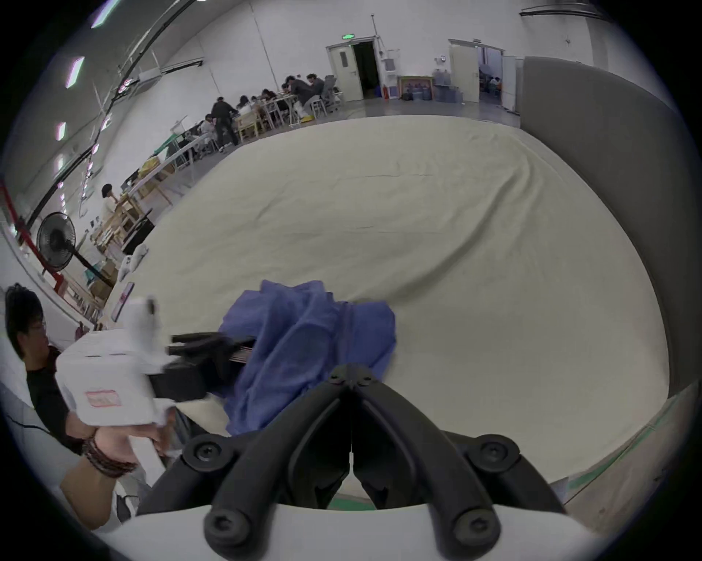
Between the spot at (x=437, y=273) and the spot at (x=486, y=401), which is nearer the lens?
spot at (x=486, y=401)
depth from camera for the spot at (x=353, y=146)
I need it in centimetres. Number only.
66.7
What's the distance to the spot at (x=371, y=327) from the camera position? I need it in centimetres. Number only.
23.4
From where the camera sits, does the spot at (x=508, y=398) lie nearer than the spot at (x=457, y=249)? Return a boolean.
True
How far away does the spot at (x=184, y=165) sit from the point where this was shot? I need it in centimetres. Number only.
522.1
